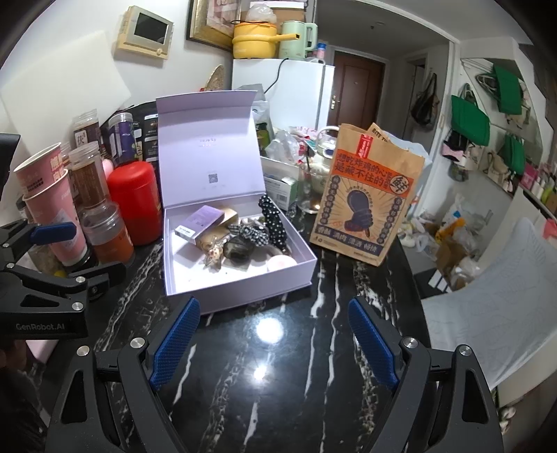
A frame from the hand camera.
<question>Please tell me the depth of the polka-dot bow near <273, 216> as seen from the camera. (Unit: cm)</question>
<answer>Approx. 36.2cm.</answer>
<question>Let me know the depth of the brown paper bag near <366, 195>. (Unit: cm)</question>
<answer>Approx. 33.6cm.</answer>
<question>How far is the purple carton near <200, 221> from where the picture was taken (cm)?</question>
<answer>Approx. 36.7cm.</answer>
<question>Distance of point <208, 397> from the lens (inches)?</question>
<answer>Approx. 7.7in.</answer>
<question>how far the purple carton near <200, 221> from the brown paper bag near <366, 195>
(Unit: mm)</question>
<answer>Approx. 292mm.</answer>
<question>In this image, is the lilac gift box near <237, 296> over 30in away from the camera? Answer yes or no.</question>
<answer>No.</answer>
